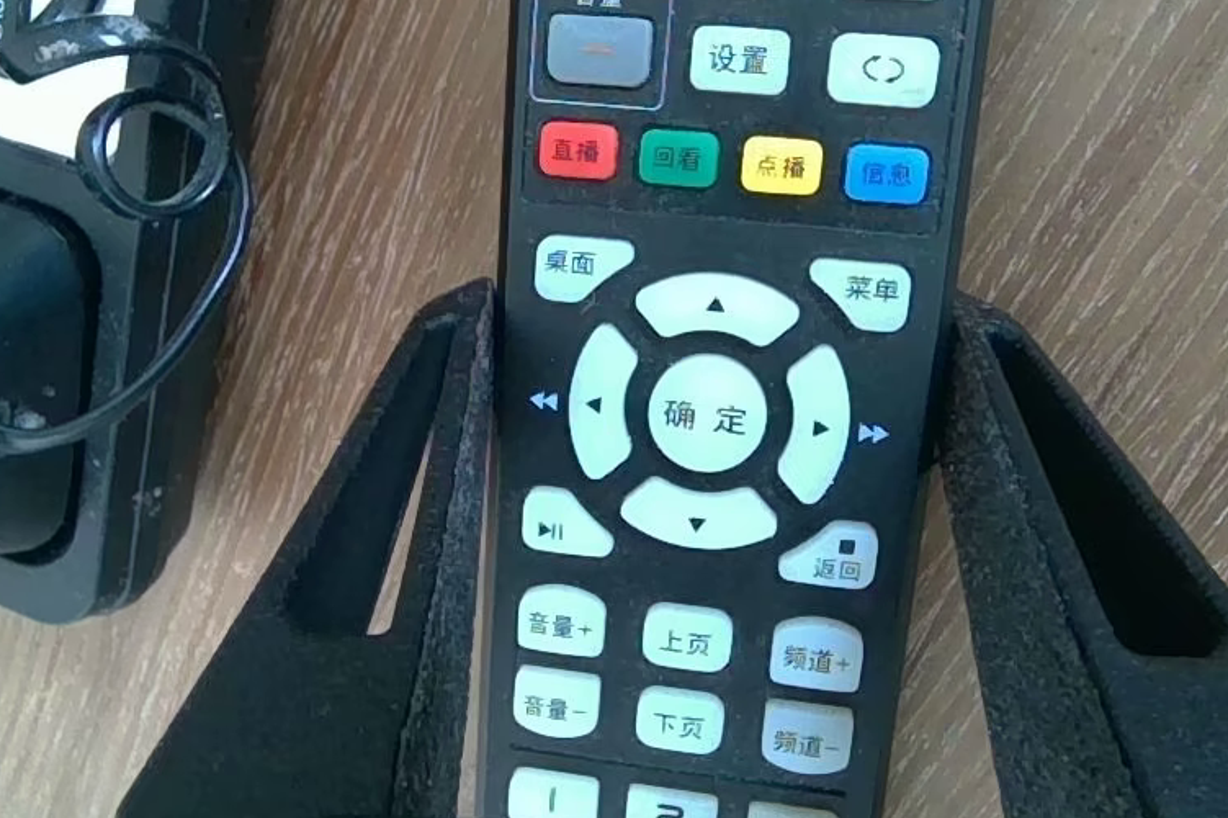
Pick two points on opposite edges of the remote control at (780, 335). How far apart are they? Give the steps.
Physical span ≈ 4.9 cm
Endpoints: (503, 320), (944, 344)
Span in pixels = √((944 − 503)² + (344 − 320)²) = 442 px
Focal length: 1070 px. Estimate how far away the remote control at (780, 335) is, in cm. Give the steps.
Depth = focal length × physical span / span in pixels = 1070 × 4.9 / 442 = 11.9 cm
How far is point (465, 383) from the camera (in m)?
0.11
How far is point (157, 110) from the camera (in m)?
0.14
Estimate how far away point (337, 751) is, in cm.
7.0
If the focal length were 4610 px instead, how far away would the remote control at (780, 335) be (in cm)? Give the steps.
Depth = focal length × physical span / span in pixels = 4610 × 4.9 / 442 = 51.1 cm
